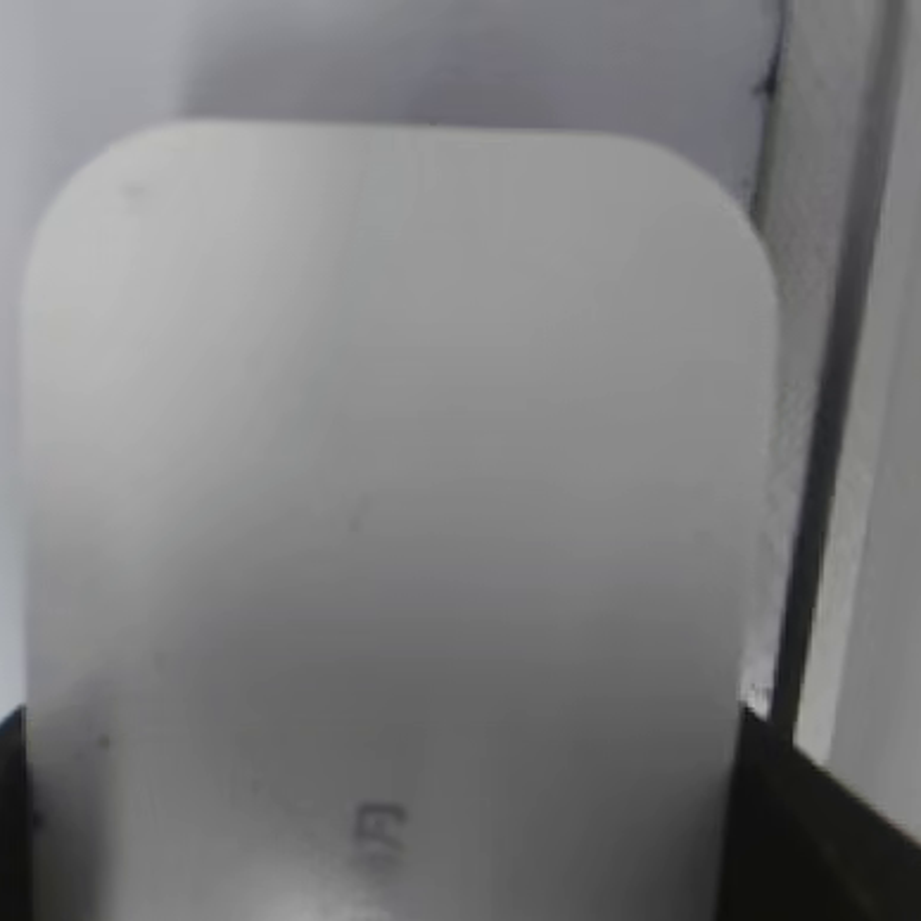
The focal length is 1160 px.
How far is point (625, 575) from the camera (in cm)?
9.8
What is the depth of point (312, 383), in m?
0.10
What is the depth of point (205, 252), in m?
0.09
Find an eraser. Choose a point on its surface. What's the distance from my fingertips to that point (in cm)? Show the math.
Where the fingertips would meet: pixel (369, 770), depth ≈ 12.1 cm
Eraser: pixel (388, 544), depth ≈ 9.8 cm
Ahead = object depth - fingertip depth = 9.8 - 12.1 = -2.3 cm
Right of the fingertips ≈ 0.2 cm
Down from the fingertips ≈ -2.4 cm
Straight-line distance = √(ahead² + right² + down²) = √((-2.3)² + 0.2² + (-2.4)²) = 3.3 cm
